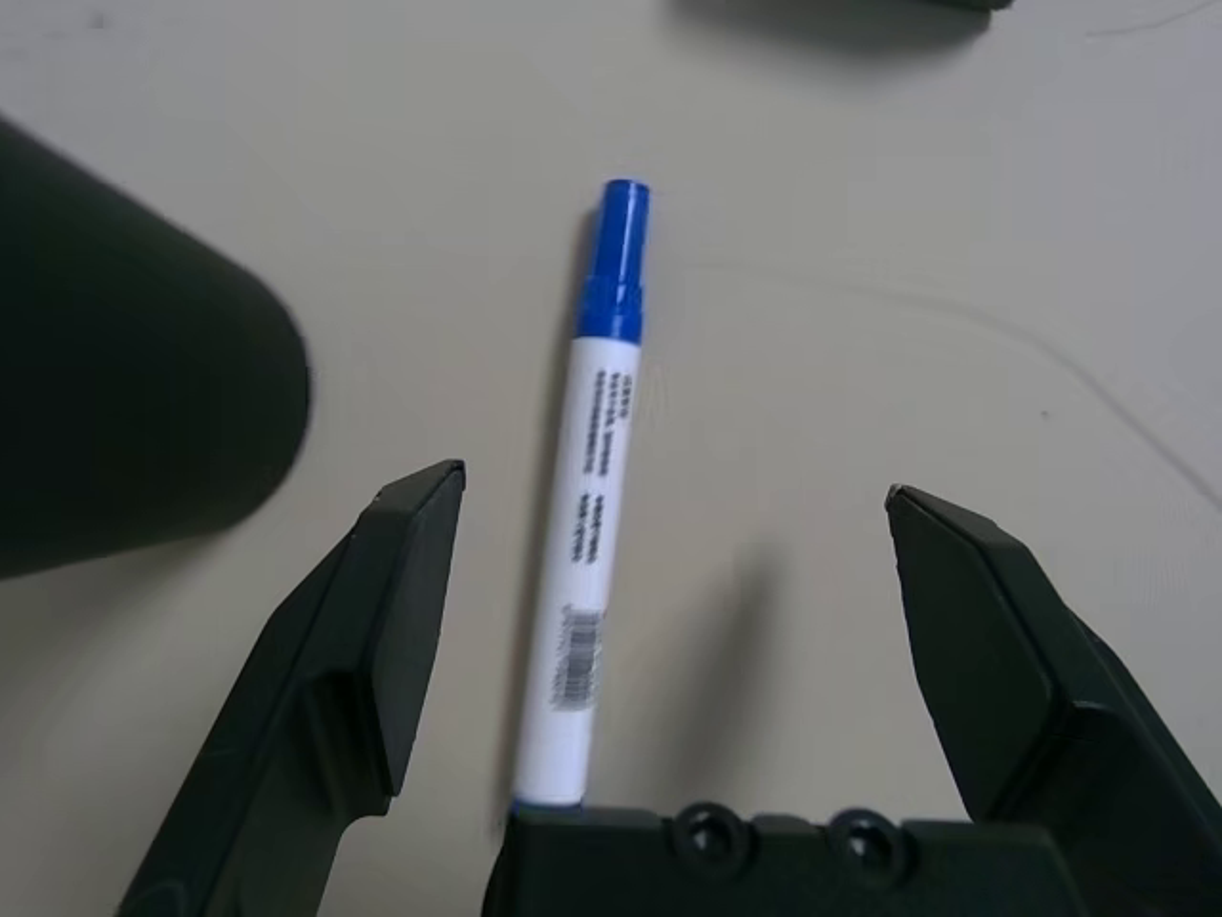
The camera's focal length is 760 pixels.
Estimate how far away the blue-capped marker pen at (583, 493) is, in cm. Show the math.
Actual span: about 1.3 cm
Opposite edges: (553, 490), (621, 498)
Apparent span = sqrt((621 - 553)^2 + (498 - 490)^2) = 68 px
Distance = focal length * actual span / apparent span = 760 * 1.3 / 68 = 14.5 cm
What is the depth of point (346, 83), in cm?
16.8
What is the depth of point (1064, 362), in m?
0.15
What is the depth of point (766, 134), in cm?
15.7
